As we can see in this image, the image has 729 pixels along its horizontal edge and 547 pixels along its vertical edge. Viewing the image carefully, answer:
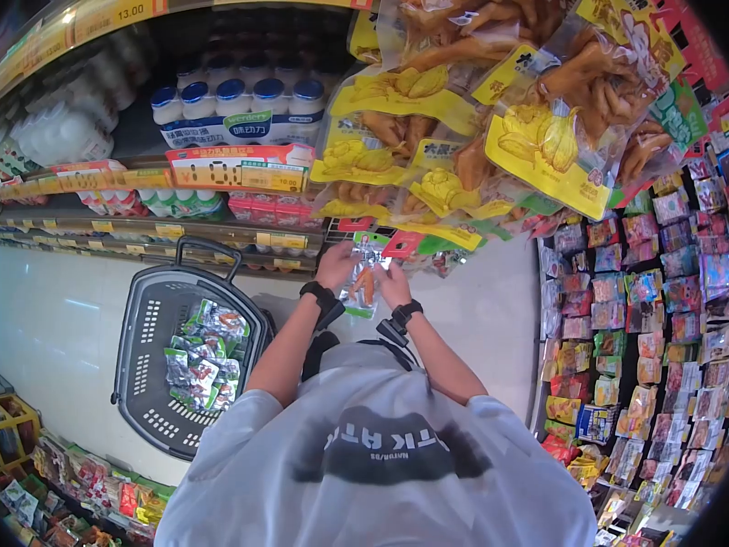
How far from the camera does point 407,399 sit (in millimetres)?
358

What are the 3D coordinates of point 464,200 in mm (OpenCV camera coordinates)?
(106, -76, 277)

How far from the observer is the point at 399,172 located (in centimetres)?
30.6

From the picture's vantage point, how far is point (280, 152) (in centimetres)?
30.2

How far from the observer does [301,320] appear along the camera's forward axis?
1.416 ft

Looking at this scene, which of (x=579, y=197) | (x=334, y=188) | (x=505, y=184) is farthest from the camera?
(x=334, y=188)

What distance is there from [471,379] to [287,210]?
1.498ft

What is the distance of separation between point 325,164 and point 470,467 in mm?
337

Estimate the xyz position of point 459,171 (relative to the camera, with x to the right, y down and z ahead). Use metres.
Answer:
(0.092, -0.096, 0.244)

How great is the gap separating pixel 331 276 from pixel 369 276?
0.12 m

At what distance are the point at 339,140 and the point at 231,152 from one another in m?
0.15

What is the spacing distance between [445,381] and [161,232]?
70.2 cm

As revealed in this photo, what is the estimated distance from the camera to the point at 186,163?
0.937ft

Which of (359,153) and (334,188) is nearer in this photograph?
(359,153)

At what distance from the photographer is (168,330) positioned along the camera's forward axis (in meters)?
0.71

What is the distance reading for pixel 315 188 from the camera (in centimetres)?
34.8

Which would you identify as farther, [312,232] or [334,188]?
[312,232]

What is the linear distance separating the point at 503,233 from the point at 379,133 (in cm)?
34.5

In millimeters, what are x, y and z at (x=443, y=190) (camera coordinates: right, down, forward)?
(83, -86, 275)

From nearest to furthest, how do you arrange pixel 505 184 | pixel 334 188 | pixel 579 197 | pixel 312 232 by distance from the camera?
pixel 579 197, pixel 505 184, pixel 334 188, pixel 312 232

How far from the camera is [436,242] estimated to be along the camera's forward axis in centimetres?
55.1

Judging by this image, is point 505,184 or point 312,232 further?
point 312,232

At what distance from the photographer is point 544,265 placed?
5.192 ft
